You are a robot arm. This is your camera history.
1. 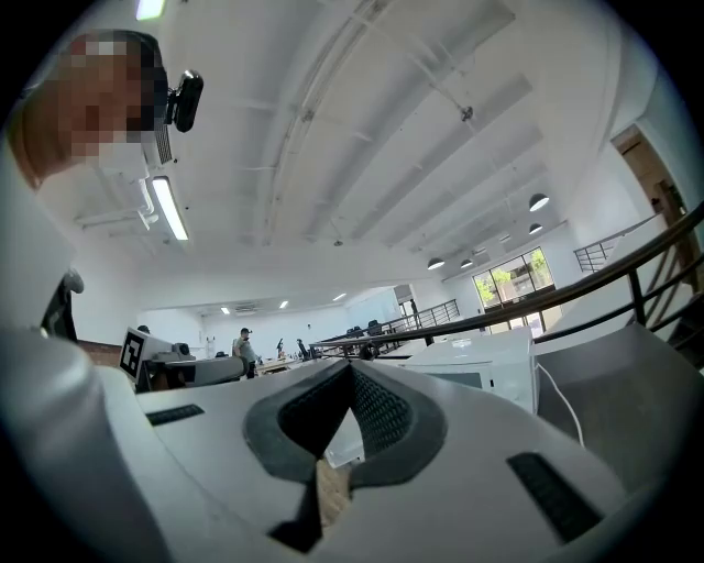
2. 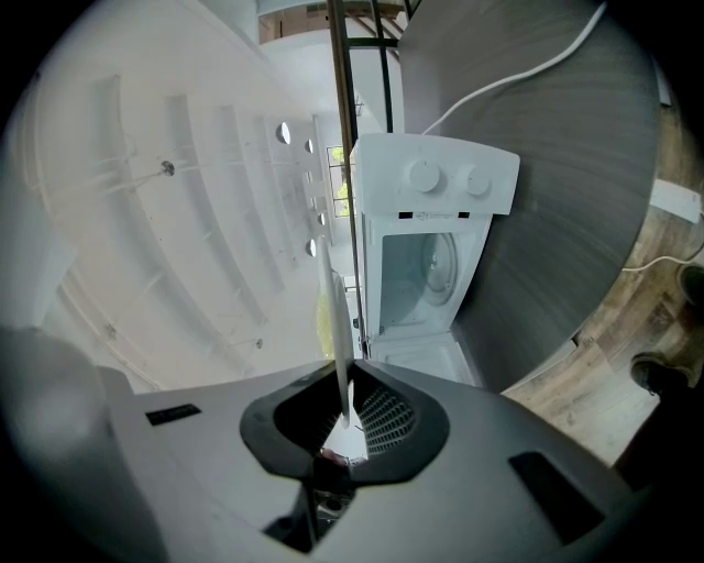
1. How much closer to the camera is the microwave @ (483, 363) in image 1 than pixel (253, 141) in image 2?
3.17 meters
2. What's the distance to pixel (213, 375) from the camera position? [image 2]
approx. 2.27 meters
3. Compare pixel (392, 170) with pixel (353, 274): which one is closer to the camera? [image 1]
pixel (392, 170)
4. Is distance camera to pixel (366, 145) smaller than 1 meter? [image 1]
no
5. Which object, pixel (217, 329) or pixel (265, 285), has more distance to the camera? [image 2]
pixel (265, 285)
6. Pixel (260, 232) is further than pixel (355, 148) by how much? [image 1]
approx. 1.02 meters
